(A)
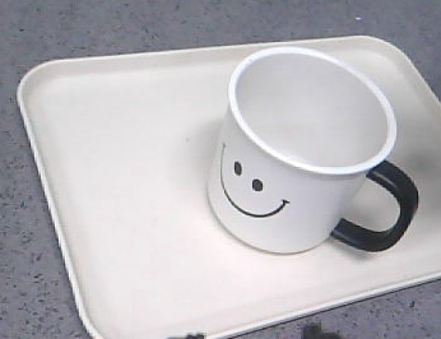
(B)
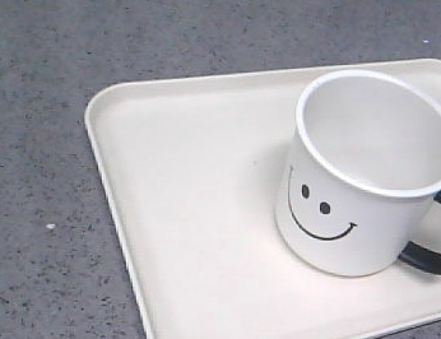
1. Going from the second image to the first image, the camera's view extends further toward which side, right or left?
Right
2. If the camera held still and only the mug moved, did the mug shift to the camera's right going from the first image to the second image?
Yes
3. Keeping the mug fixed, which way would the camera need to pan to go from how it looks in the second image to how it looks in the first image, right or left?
Right
